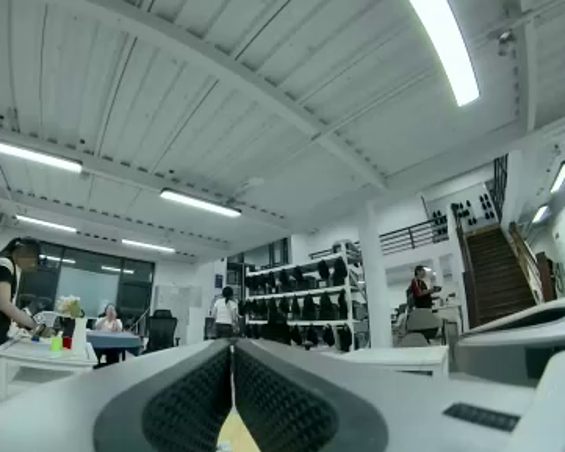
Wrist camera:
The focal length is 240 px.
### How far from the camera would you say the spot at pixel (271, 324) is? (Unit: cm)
About 312.2cm.

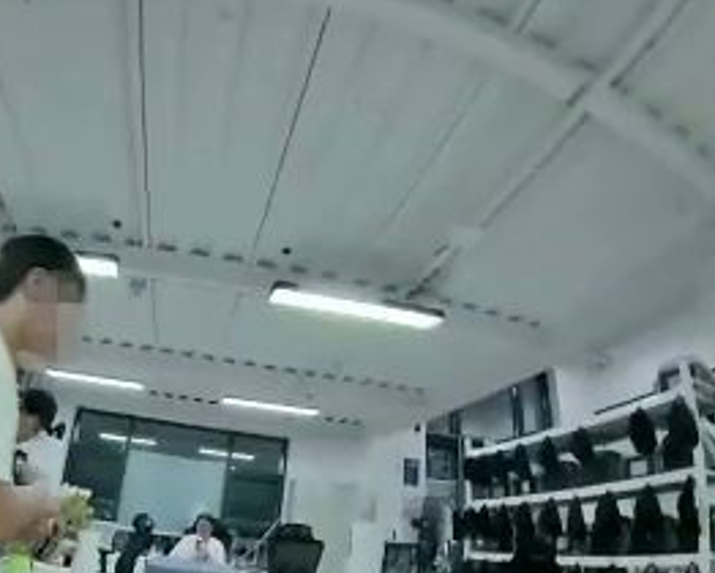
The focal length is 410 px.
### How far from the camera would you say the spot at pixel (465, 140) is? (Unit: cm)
About 216.9cm.

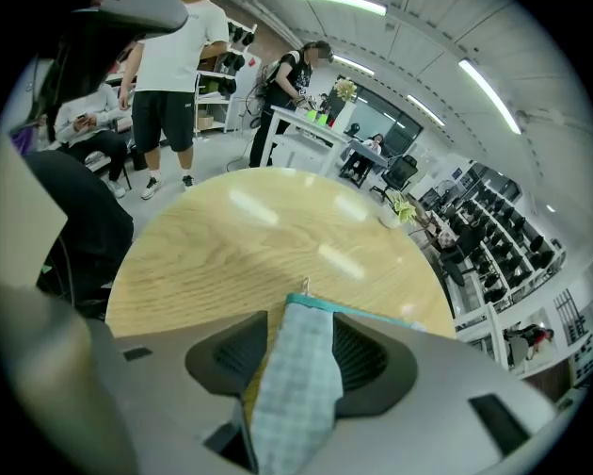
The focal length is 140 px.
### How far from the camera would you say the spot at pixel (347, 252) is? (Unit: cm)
About 20.5cm.

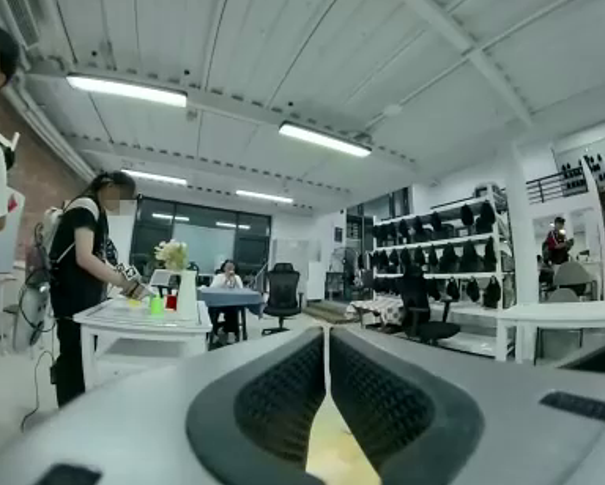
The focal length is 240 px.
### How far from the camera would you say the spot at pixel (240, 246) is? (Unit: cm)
About 512.2cm.

